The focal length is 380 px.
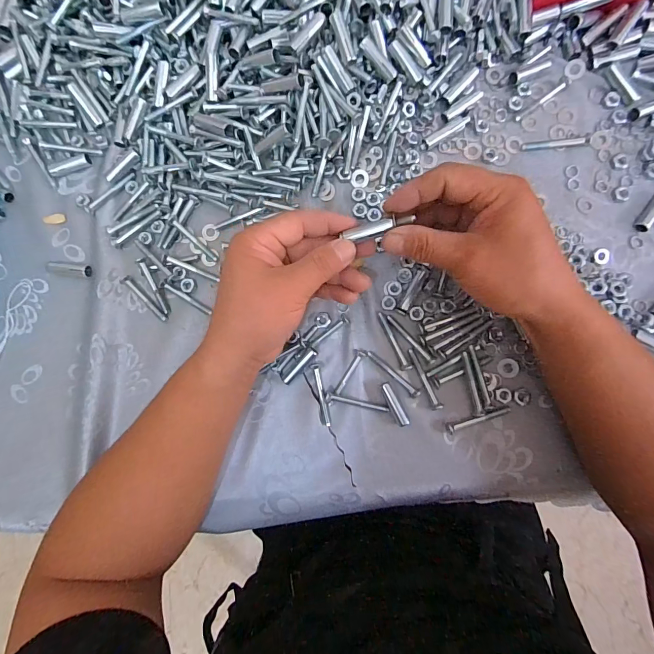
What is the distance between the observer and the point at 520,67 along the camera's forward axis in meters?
0.353

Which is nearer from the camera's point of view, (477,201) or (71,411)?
(477,201)

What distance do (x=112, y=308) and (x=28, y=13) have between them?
30.1cm

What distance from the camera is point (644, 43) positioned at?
33.2cm

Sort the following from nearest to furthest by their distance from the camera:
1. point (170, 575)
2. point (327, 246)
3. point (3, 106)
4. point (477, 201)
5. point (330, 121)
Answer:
point (477, 201), point (327, 246), point (330, 121), point (3, 106), point (170, 575)

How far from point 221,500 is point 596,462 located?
308mm

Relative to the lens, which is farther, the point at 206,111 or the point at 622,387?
the point at 206,111

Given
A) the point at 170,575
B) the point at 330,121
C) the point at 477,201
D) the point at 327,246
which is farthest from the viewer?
the point at 170,575

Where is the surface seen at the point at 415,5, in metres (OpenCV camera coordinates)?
(0.074, -0.269, 0.319)

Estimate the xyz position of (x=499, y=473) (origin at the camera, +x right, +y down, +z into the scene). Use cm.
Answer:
(14.7, 12.6, 32.7)

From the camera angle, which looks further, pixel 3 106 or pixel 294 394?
pixel 3 106

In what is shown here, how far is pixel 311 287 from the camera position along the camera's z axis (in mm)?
267

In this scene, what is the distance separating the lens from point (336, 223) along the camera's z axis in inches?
11.15

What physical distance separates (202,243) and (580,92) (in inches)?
14.67

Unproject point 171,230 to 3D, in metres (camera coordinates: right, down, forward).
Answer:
(-0.147, -0.091, 0.360)

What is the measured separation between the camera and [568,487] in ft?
1.060

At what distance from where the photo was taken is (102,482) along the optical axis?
0.277 m

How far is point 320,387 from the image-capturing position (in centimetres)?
33.7

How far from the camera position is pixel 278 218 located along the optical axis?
0.879 ft

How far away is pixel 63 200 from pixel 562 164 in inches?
18.61

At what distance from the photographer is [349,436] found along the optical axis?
1.098 ft

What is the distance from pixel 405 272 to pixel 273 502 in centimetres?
23.6

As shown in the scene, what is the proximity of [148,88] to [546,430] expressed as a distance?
48.2 cm
